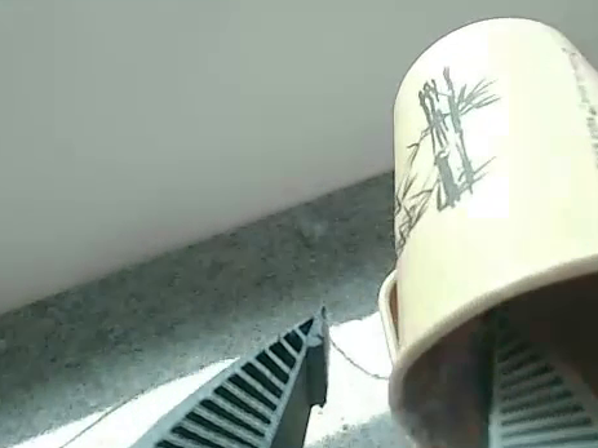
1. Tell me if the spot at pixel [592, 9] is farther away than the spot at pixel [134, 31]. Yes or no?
yes
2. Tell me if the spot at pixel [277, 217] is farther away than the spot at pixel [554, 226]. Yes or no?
yes
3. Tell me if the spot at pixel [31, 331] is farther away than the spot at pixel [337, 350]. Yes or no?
yes
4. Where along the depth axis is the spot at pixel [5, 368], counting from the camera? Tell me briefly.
Depth: 40 cm.
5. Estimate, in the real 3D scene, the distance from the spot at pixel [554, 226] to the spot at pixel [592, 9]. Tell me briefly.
Approximately 49 cm.
